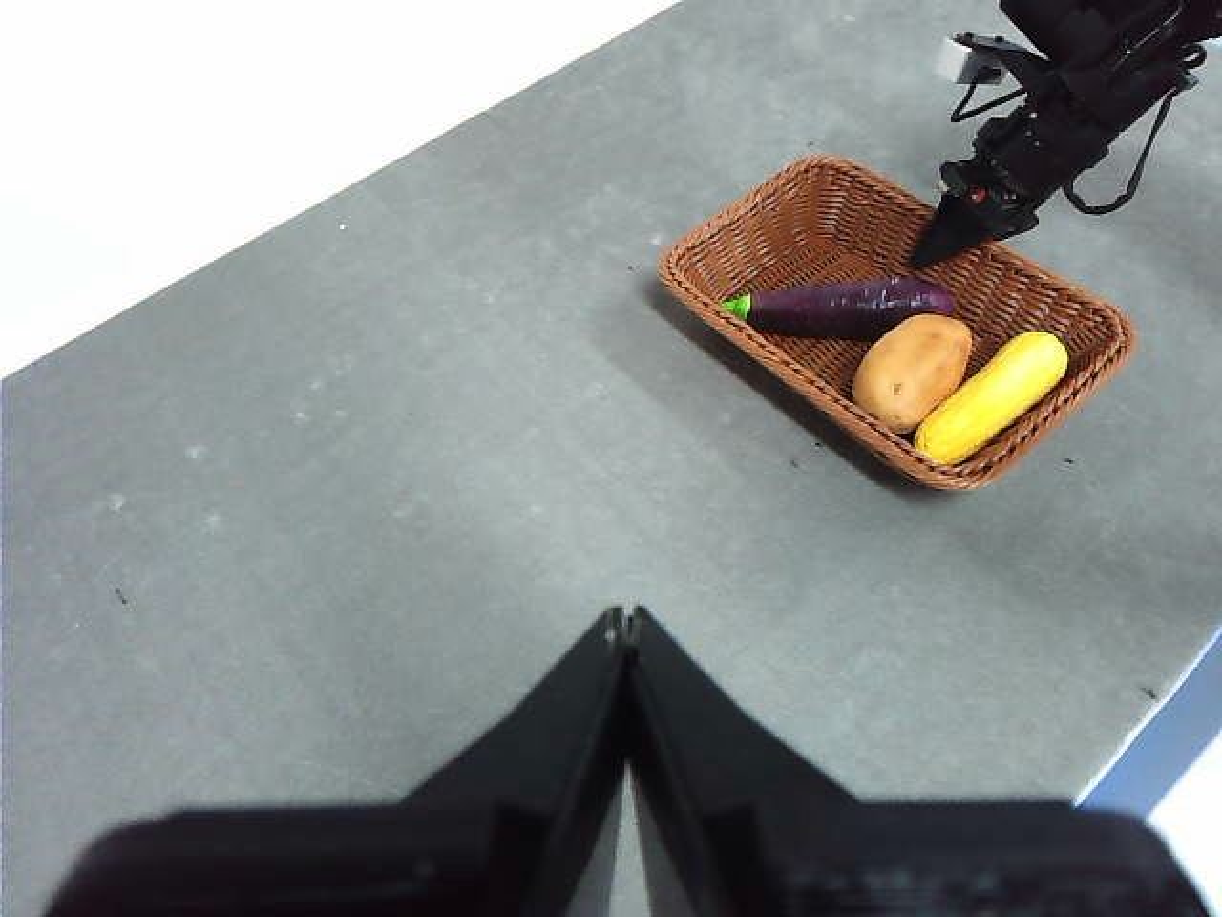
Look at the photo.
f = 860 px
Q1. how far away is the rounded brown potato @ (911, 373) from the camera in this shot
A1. 22.3 inches

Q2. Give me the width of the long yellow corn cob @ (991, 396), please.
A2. 1.5 inches

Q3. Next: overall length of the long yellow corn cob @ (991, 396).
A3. 4.6 inches

